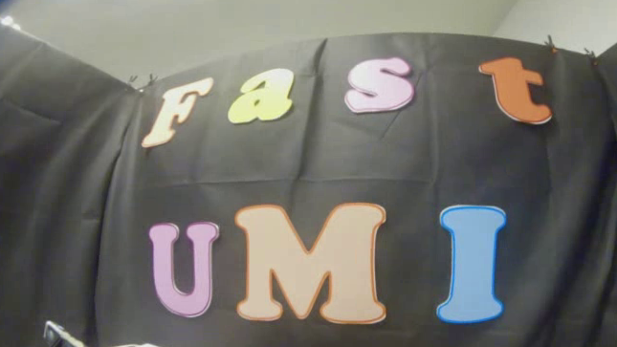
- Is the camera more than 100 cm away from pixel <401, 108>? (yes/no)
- No
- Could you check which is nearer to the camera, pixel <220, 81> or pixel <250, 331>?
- Pixel <250, 331>
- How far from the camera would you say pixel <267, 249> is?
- 74.1 cm
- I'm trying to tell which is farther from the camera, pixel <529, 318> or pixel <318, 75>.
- Pixel <318, 75>
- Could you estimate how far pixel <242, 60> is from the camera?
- 101.4 cm
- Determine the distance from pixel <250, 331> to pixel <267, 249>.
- 24.8 cm
